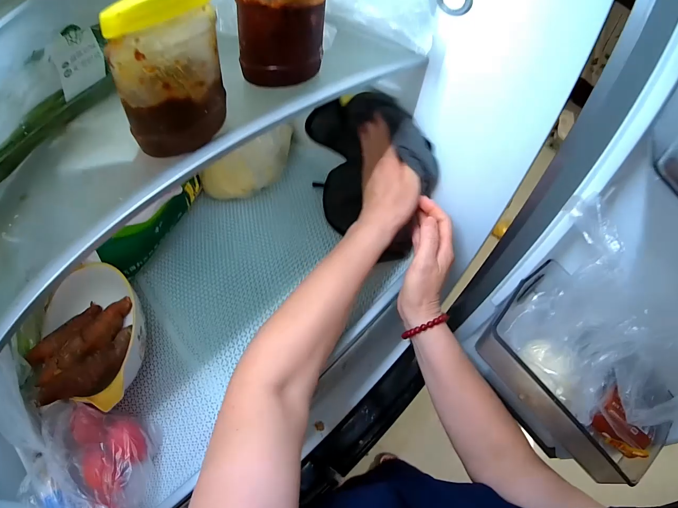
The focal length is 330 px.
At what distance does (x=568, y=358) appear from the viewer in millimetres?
256

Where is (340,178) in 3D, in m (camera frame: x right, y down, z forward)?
(0.001, -0.111, 0.474)

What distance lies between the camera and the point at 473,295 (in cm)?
49.8

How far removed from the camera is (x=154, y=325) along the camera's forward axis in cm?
38.7

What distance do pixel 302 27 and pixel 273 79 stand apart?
0.161 feet

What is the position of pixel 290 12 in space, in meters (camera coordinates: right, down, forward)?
(-0.042, -0.169, 0.183)

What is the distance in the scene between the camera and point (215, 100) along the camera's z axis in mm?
182

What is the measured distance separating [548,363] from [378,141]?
1.066ft

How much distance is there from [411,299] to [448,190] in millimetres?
159

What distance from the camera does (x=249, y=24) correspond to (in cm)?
19.1

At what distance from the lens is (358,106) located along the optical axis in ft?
1.24

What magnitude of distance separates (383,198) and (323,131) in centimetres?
17.1

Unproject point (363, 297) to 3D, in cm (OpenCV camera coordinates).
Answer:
(3.1, 5.7, 42.5)

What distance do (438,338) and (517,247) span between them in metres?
0.15

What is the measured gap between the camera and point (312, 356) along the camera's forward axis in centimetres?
28.9

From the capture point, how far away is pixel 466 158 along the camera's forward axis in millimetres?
352

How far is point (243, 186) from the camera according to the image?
0.47 meters
